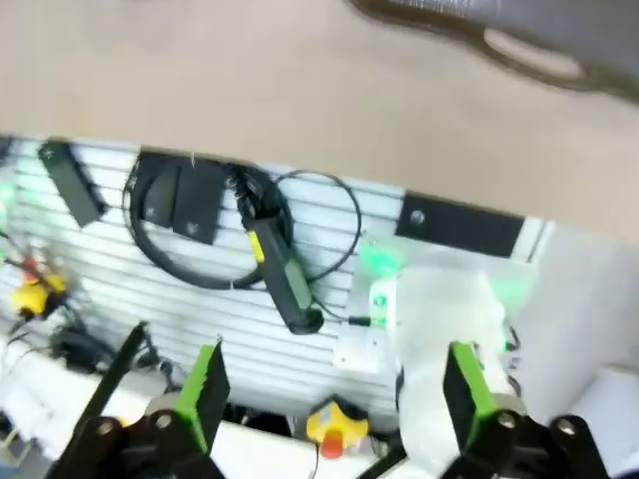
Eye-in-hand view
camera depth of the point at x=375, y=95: 28.2 cm
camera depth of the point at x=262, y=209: 48.2 cm
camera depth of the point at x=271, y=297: 52.2 cm
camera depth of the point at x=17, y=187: 54.8 cm
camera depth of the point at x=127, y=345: 49.6 cm
